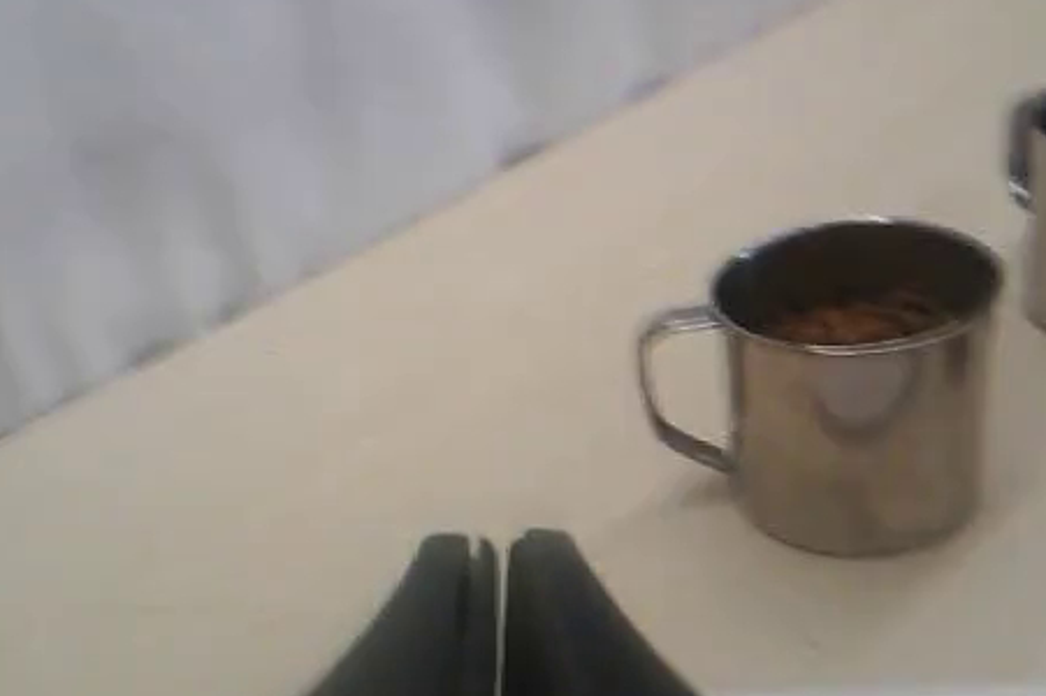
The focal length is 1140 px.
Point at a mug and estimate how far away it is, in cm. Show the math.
Position in the image: (850, 458)
Edges: (794, 543), (830, 223)
Span in the image = √((830 − 794)² + (543 − 223)²) = 322 px
Actual span ≈ 10.8 cm
Distance from the camera = focal length × actual span / span in the image = 1140 × 10.8 / 322 = 38.2 cm
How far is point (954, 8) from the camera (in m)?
0.839
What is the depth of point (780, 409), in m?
0.356
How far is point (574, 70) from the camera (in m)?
0.743
